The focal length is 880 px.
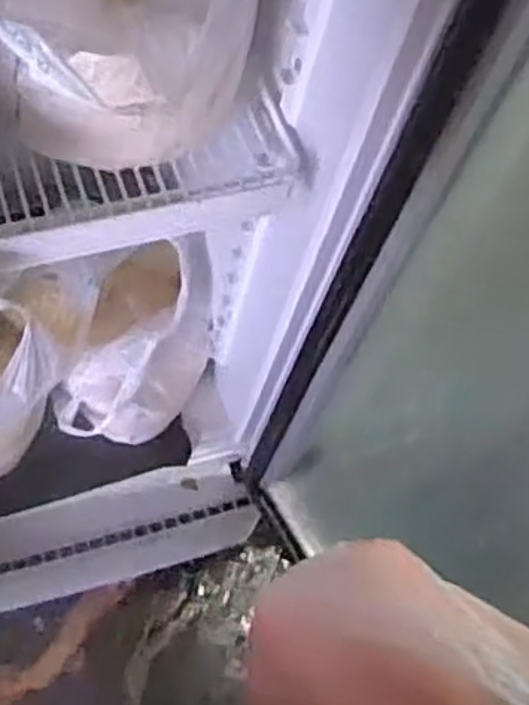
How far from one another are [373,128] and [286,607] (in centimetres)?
32.0

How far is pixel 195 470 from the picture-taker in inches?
45.88

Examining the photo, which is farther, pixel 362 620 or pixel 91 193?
pixel 91 193

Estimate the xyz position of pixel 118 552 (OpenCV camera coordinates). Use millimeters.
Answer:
(-241, 327, 1424)

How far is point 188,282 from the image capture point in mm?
1052

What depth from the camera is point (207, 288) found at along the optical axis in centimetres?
109.0

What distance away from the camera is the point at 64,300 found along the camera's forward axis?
98.2cm

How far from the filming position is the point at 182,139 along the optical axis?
639 millimetres

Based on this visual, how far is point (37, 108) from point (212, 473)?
0.66 meters

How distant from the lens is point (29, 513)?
3.501 ft

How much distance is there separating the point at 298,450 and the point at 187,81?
1.941 ft

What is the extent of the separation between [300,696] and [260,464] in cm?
49.0

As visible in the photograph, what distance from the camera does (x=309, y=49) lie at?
0.64 m

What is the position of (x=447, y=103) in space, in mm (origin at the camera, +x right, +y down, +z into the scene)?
(99, -138, 506)

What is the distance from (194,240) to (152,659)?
0.79m

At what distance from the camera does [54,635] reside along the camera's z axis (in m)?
1.46

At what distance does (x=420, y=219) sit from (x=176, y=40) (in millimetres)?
199

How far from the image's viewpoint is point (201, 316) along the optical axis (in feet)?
3.56

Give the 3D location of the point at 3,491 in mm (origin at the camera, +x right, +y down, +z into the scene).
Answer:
(-322, 171, 1052)
